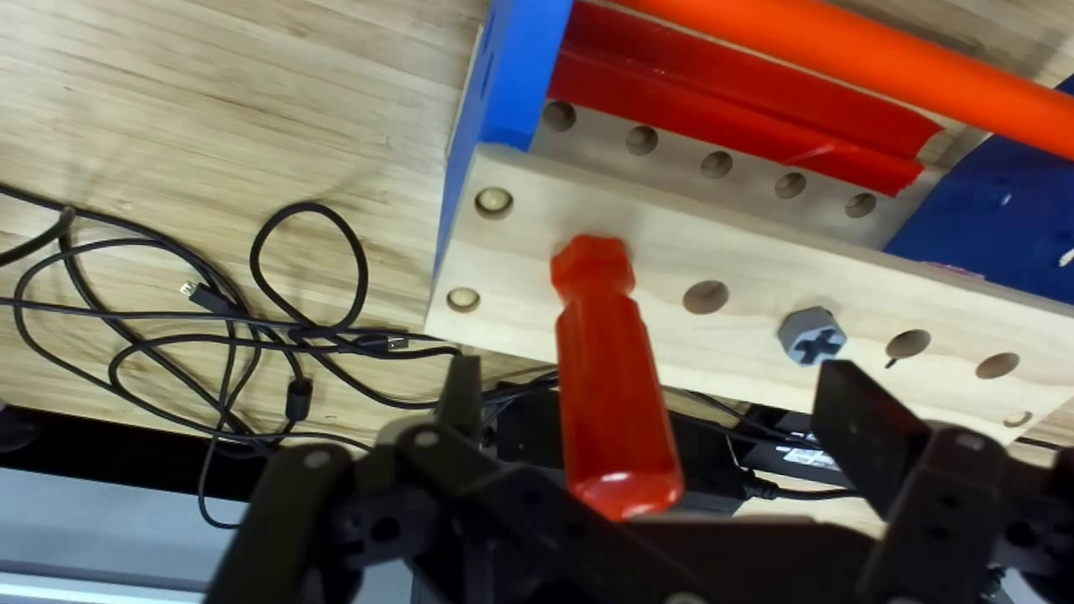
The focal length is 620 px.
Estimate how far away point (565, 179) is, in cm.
17.2
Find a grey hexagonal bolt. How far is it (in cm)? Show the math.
Pixel: (810, 334)
Opposite edges: (785, 349), (836, 324)
Size in the image = sqrt((836 - 785)**2 + (349 - 324)**2) = 57 px
True size ~ 1.8 cm
Distance = focal length * true size / size in the image = 620 * 1.8 / 57 = 19.6 cm
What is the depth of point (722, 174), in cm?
30.0
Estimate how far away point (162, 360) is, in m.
0.370
